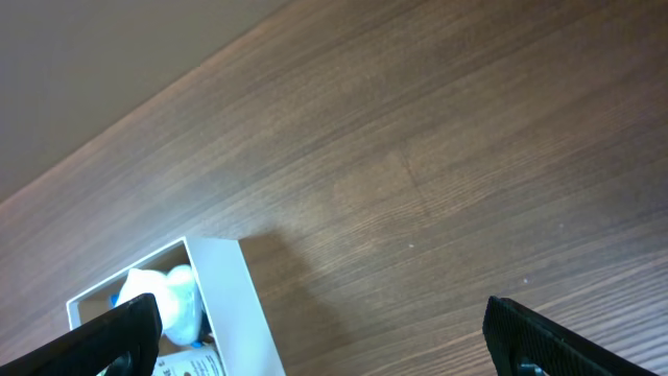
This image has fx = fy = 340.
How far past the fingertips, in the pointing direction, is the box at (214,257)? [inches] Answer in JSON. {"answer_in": 9.8}
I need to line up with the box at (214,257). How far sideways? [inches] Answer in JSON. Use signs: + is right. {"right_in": -5.4}
